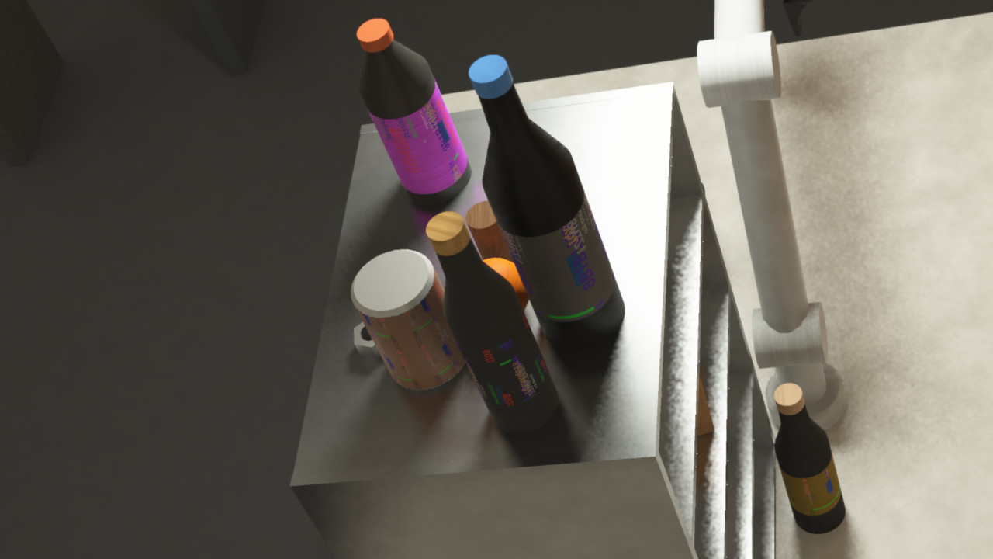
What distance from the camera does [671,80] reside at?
2654mm

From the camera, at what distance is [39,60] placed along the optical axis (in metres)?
4.242

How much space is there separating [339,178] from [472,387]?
7.468 feet

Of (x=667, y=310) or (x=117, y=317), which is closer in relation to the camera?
(x=667, y=310)

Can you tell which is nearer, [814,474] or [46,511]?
[814,474]

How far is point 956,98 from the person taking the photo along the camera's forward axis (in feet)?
8.121

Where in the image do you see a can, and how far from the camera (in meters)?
(407, 318), 1.520 meters

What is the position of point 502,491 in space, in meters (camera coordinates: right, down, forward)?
(0.005, 0.178, 1.541)

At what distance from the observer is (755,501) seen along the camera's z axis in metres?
2.136

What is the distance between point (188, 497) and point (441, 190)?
1.786m

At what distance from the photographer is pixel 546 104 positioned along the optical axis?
70.36 inches

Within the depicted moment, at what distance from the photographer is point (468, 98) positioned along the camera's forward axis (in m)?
2.750

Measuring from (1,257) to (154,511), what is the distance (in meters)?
0.873

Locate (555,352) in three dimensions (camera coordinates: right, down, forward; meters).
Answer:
(0.051, 0.063, 1.581)

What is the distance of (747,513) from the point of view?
6.403 feet

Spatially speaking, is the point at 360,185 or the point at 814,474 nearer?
the point at 360,185

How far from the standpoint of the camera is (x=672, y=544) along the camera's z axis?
5.184 ft

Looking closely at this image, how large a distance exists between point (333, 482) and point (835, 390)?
827mm
